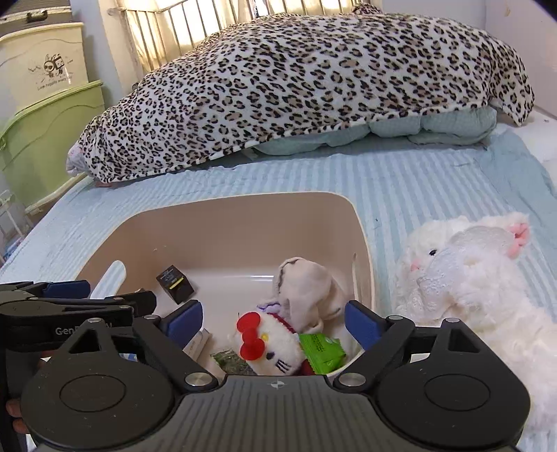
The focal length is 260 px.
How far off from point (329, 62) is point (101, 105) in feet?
4.433

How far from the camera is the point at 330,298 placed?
0.234m

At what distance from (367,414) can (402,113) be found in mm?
613

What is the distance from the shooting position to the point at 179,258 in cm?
35.2

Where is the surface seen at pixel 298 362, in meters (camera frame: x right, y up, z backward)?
(0.018, -0.097, -0.197)

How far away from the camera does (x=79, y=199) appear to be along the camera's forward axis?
787 mm

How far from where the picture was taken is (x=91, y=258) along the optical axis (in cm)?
25.6

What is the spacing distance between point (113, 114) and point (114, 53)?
836 mm

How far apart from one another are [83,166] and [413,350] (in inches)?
42.99

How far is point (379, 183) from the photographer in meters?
0.457

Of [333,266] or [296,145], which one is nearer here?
[333,266]

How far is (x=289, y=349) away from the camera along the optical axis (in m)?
0.197

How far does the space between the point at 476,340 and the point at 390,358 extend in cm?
3.7

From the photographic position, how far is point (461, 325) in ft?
0.254

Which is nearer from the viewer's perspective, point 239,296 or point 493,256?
point 493,256

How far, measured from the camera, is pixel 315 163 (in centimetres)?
56.9

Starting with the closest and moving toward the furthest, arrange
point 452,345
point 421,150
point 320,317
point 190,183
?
1. point 452,345
2. point 320,317
3. point 421,150
4. point 190,183

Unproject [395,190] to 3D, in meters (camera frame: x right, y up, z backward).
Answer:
(0.215, 0.099, -0.430)

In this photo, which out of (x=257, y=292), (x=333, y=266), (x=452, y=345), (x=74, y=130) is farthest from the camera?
(x=74, y=130)

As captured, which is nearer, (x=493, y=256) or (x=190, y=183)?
(x=493, y=256)

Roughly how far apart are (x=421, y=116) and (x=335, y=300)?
1.795ft

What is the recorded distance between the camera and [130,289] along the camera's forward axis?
314 millimetres

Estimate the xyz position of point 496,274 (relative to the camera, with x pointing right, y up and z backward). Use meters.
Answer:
(0.145, -0.019, -0.126)
